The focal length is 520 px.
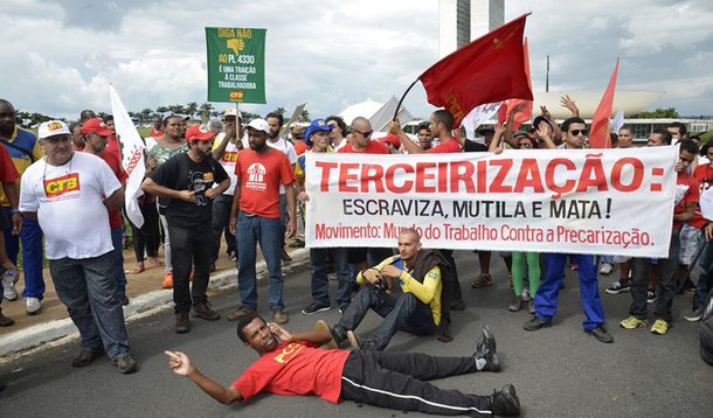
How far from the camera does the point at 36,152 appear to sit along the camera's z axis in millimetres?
5422

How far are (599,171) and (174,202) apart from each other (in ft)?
13.2

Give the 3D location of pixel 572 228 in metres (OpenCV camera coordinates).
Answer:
(2.01, 0.18, 4.85)

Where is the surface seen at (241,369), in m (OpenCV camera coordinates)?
(-0.92, 1.29, 4.18)

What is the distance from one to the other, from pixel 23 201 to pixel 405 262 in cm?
317

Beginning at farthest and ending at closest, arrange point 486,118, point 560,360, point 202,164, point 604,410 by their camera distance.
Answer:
point 486,118
point 202,164
point 560,360
point 604,410

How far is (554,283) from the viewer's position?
4.84 meters

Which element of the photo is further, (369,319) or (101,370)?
(369,319)

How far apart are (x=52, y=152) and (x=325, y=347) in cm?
261

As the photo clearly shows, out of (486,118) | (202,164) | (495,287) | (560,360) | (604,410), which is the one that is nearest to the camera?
(604,410)

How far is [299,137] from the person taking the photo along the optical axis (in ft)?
31.6

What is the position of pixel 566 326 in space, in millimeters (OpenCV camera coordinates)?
(1993, 1116, 4949)

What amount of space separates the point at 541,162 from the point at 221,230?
428cm

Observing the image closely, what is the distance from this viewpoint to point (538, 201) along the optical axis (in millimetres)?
4957

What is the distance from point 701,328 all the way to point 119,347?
454 cm

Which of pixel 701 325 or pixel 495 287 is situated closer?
pixel 701 325

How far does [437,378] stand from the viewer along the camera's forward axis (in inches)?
151

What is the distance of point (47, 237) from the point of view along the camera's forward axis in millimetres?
4059

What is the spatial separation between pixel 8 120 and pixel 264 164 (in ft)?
8.29

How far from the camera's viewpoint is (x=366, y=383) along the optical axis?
3471mm

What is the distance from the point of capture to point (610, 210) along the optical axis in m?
4.79

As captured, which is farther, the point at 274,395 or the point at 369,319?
the point at 369,319

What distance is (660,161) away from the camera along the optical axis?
4637 millimetres
